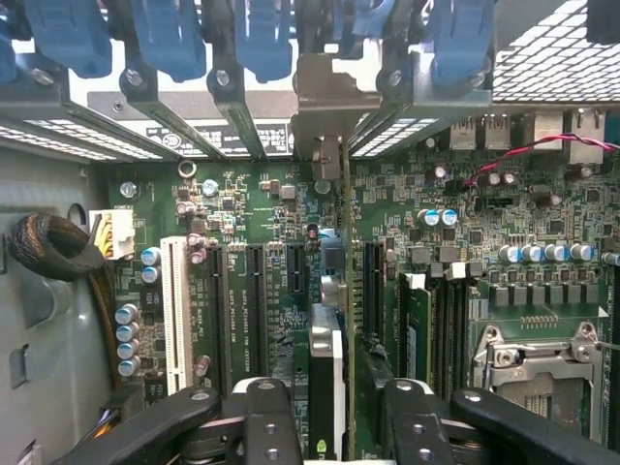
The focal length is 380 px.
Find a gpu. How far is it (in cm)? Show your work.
Pixel: (327, 387)
Opposite edges: (308, 381), (344, 381)
Size in the image = 344 - 308 = 36 px
True size: about 1.3 cm
Depth = focal length * true size / size in the image = 380 * 1.3 / 36 = 13.7 cm
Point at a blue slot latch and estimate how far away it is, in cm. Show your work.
Pixel: (261, 40)
Opposite edges: (236, 42), (289, 40)
Size in the image = sqrt((289 - 236)^2 + (42 - 40)^2) = 53 px
True size: about 1.1 cm
Depth = focal length * true size / size in the image = 380 * 1.1 / 53 = 7.9 cm
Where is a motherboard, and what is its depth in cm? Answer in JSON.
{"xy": [542, 212], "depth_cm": 20.8}
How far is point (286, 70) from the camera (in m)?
0.085
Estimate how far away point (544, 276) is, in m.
0.210
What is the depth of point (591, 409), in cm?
21.6
